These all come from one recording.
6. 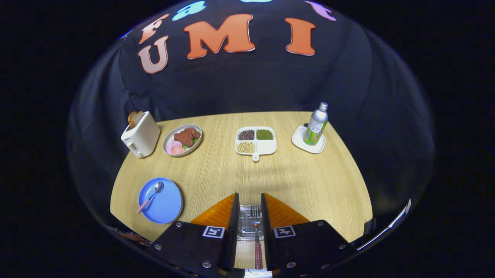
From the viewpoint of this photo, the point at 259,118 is 0.619 metres away.
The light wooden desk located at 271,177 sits 0.385 metres from the camera.
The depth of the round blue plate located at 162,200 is 0.321 metres.
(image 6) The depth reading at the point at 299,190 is 0.342 metres.
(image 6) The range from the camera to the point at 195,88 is 0.617 metres.
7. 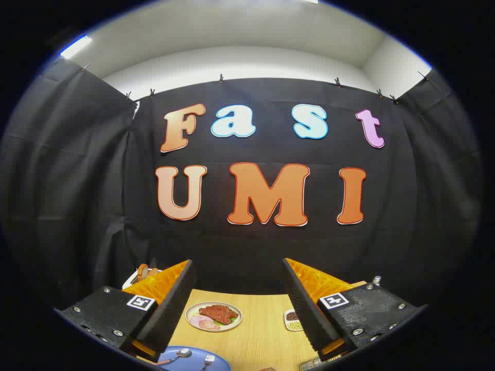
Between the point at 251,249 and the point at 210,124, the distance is 0.739 metres.
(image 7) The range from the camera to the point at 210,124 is 0.813 metres.
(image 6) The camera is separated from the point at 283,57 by 0.457 metres.
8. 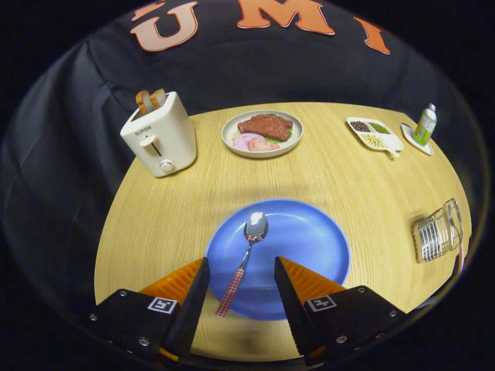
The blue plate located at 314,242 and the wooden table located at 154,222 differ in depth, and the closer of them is the blue plate.
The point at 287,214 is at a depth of 0.274 metres.
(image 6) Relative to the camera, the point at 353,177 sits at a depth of 0.334 metres.
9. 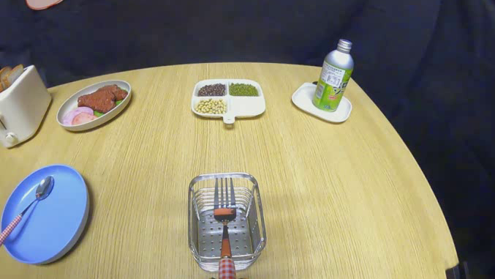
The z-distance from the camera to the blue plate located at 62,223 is 0.281 metres.
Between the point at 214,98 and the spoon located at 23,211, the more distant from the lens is the point at 214,98.
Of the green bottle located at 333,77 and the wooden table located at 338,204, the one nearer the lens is the wooden table.
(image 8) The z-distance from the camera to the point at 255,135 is 0.409 metres.
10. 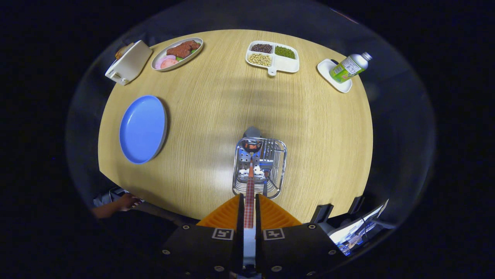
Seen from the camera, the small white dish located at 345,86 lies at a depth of 0.286 metres.
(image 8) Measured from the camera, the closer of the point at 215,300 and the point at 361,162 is the point at 215,300.
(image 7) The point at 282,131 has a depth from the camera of 0.763 metres.
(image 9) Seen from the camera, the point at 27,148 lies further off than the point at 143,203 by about 0.080 metres.
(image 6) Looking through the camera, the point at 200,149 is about 0.496 metres away.
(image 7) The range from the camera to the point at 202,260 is 0.745 metres.
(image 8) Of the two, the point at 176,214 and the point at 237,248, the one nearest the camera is the point at 237,248.
